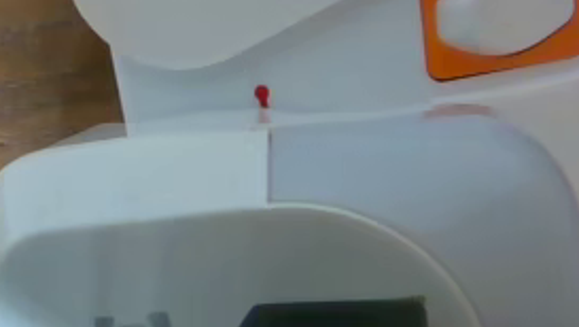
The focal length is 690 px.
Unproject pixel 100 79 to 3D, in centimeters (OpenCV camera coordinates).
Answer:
(-3.5, -1.6, 12.6)

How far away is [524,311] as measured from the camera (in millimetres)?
69

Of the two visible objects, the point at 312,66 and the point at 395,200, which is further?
the point at 312,66

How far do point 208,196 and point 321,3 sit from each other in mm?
35

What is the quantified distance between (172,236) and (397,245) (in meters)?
0.021

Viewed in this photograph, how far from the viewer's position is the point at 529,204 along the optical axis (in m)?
0.071

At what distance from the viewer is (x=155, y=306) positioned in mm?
70

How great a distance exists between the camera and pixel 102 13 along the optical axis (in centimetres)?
9.3

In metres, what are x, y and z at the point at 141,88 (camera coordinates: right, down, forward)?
(-0.021, -0.011, 0.098)

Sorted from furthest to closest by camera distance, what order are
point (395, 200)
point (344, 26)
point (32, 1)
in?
point (32, 1) > point (344, 26) > point (395, 200)

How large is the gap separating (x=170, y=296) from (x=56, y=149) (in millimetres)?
22

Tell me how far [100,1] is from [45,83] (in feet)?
0.134

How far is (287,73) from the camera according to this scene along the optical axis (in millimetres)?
96

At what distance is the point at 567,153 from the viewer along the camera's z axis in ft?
0.333

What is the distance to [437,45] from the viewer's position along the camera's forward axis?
9.5 cm

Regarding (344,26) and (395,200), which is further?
(344,26)

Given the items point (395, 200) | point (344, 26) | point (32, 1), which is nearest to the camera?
point (395, 200)

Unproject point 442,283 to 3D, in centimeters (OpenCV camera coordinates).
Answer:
(1.3, 1.1, 6.7)

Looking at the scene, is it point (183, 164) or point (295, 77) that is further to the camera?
point (295, 77)

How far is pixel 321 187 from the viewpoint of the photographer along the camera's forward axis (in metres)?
0.069

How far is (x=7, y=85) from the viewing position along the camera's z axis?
0.128 metres

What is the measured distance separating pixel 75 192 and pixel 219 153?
0.053 ft
